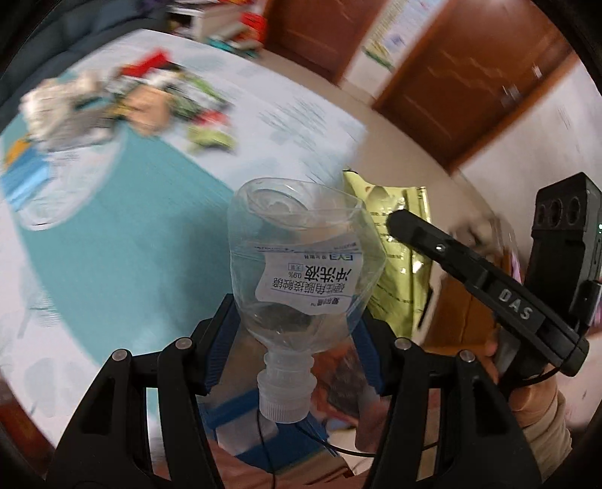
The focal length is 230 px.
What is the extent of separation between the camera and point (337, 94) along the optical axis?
1.520 metres

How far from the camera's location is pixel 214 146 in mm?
242

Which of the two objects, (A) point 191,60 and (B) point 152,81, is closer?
(B) point 152,81

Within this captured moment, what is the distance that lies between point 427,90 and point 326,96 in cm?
83.5

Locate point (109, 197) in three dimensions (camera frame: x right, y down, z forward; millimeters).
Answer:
(-197, -45, 183)

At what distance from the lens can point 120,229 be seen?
17.8cm

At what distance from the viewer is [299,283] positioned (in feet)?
0.286

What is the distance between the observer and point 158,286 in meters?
0.176

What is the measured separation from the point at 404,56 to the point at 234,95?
165.9 centimetres

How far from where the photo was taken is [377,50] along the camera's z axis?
3.953 ft

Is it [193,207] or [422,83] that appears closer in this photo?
[193,207]

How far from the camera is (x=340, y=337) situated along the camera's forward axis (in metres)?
0.095

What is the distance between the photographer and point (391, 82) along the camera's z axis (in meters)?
1.366

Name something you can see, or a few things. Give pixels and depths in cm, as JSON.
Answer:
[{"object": "white cap", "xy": [283, 395], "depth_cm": 10.2}]

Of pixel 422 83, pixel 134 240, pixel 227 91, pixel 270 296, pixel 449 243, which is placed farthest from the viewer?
pixel 422 83

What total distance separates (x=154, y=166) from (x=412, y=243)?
0.258 meters

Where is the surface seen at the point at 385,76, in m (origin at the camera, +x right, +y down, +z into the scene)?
(0.694, -1.268, 1.354)

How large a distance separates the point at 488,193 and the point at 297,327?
2.309 metres
